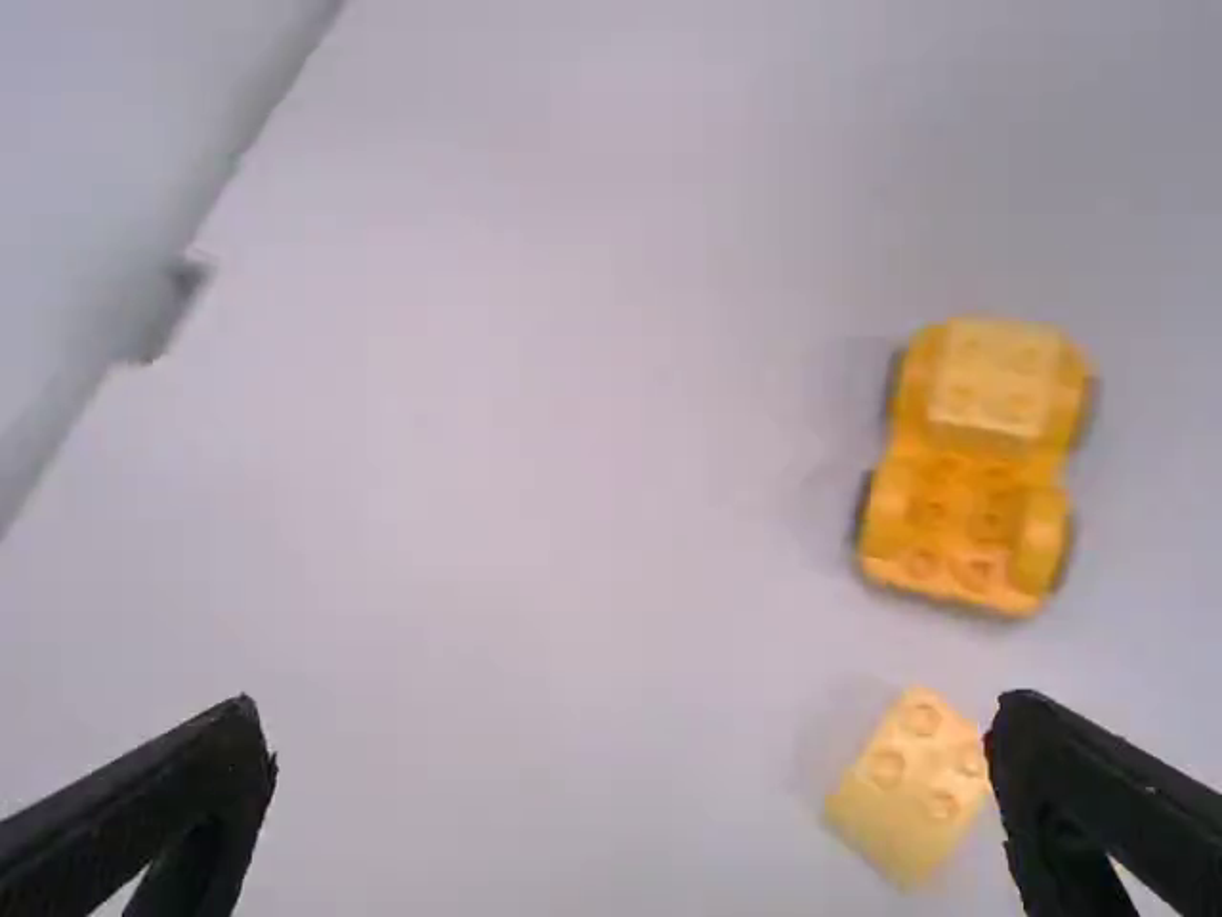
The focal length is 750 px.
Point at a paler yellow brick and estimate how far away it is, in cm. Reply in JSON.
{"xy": [993, 379], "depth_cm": 22.9}
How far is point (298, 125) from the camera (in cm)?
45.0
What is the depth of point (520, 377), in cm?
32.5
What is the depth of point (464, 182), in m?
0.387
